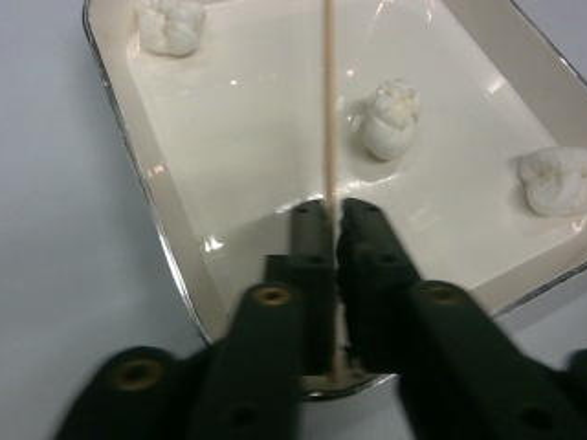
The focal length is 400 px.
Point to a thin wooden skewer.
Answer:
[329, 101]

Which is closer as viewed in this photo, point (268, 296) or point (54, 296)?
point (268, 296)

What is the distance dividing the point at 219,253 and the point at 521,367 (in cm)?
8.2

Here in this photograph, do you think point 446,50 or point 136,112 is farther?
point 446,50

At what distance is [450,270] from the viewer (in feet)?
0.399

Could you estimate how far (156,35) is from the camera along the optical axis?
0.139 meters

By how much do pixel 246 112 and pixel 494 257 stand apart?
94mm

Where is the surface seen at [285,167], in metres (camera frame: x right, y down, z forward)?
(-0.003, -0.017, 0.129)

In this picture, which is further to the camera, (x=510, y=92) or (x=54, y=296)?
(x=510, y=92)

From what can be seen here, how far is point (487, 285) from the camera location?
121mm

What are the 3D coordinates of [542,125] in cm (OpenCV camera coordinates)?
(9.4, -3.6, 14.8)

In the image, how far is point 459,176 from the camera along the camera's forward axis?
0.447 feet

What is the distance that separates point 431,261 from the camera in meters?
0.122

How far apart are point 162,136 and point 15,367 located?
7.5cm

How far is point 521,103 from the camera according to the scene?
153 mm

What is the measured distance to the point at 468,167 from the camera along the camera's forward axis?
5.45 inches

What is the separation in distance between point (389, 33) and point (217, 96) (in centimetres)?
7.7

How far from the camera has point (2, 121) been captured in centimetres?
12.5
